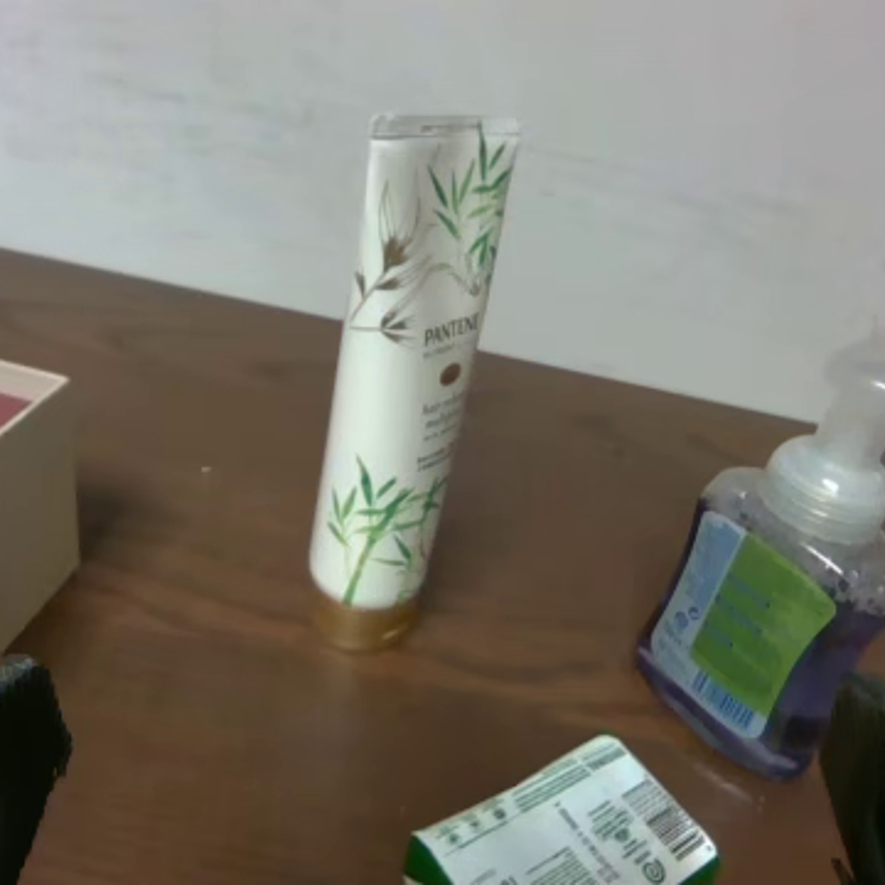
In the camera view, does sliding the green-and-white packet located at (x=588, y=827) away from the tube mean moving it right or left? right
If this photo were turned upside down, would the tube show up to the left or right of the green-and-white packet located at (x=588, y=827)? right
